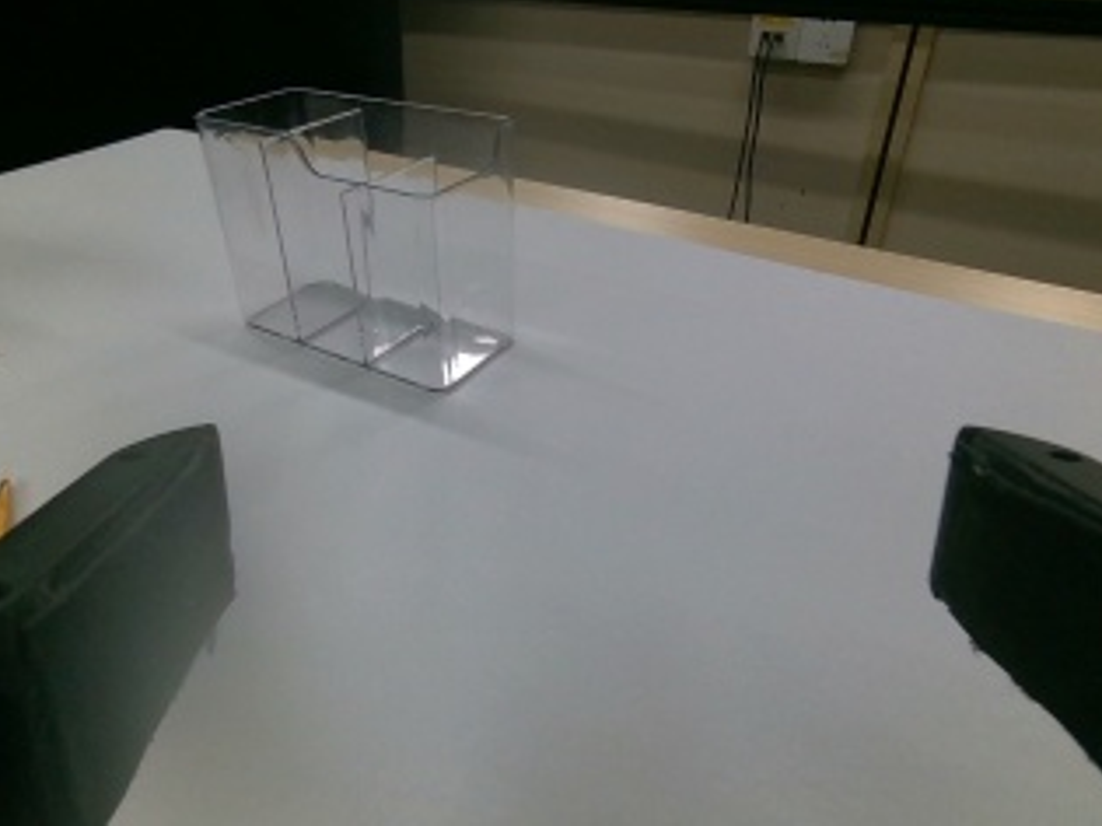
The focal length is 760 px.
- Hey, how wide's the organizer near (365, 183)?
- 5.2 inches
